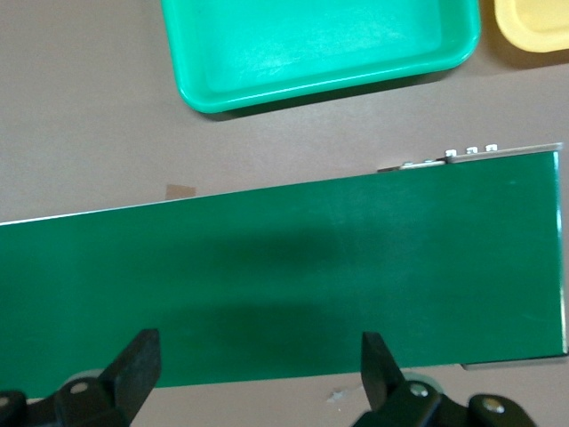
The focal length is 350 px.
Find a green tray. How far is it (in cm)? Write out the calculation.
Location: (244, 52)
Endpoints: (172, 56), (468, 56)
Apparent span = 468 - 172 = 296 px
Physical span: about 24.5 cm
Distance = focal length * physical span / apparent span = 350 * 24.5 / 296 = 29.0 cm
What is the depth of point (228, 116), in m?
0.319
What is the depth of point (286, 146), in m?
0.318
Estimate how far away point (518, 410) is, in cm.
9.4
